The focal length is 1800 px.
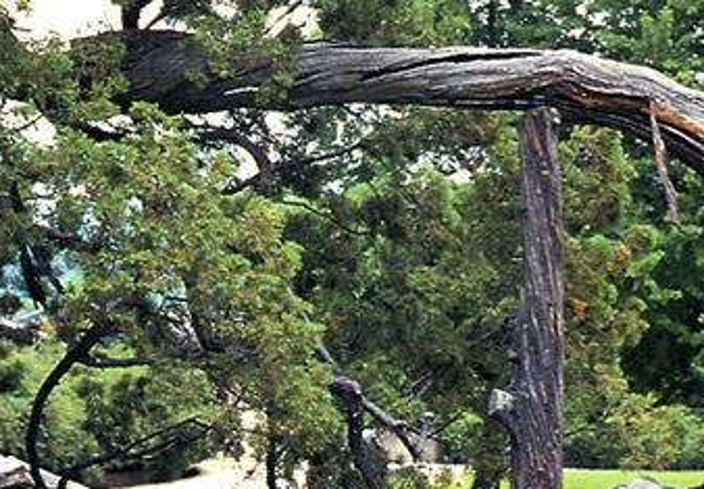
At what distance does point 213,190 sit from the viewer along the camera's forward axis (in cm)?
891

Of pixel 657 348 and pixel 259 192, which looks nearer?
pixel 259 192

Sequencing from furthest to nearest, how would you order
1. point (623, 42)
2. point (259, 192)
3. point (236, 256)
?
point (623, 42), point (259, 192), point (236, 256)

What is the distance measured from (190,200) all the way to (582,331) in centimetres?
346

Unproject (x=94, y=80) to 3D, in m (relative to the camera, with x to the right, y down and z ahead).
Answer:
(-1.35, -0.87, 9.38)

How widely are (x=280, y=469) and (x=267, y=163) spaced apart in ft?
6.14

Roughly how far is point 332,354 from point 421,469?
42.3 inches

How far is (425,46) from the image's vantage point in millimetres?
10671

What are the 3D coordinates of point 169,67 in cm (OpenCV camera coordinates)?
(-105, -102, 1028)

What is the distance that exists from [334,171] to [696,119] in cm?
269

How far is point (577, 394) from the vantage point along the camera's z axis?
447 inches

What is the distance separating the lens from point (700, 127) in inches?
384

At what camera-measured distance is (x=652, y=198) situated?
2660cm

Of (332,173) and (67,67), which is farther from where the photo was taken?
(332,173)

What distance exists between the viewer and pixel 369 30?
1042cm

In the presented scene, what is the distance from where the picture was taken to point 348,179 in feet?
38.7

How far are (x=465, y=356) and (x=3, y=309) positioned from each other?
299 cm

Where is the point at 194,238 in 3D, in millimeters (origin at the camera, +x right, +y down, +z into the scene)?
(-758, -30, 8643)

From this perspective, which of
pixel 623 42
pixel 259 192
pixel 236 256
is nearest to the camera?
pixel 236 256

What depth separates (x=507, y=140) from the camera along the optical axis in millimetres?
11176

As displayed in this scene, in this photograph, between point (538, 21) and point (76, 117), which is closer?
point (76, 117)

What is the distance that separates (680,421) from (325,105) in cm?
409

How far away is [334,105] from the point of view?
10.5m
